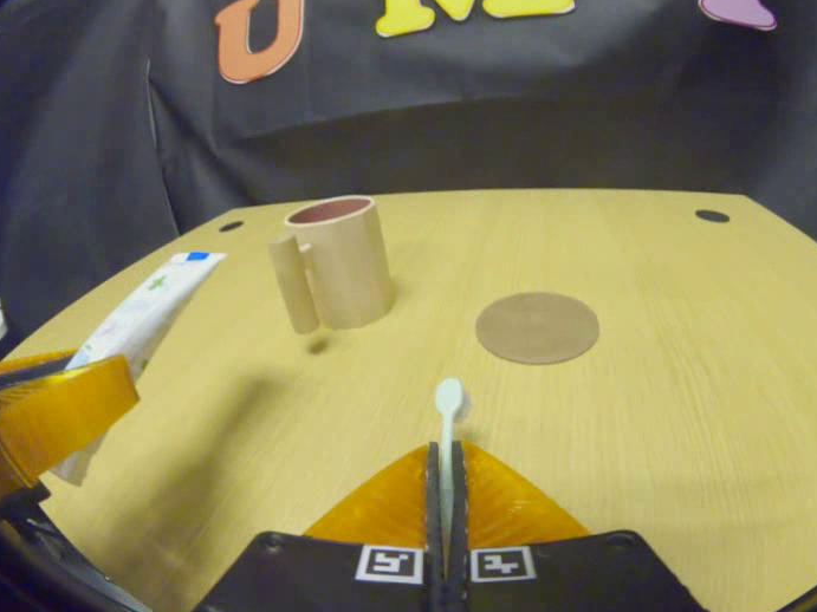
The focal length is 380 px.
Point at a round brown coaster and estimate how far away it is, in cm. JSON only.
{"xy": [537, 326], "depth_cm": 29.7}
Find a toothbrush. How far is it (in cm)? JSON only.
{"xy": [453, 405], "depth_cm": 16.0}
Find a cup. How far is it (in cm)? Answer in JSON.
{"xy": [328, 255], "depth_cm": 29.0}
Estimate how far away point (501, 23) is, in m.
0.488
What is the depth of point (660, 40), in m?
0.414
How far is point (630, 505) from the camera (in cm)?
14.6
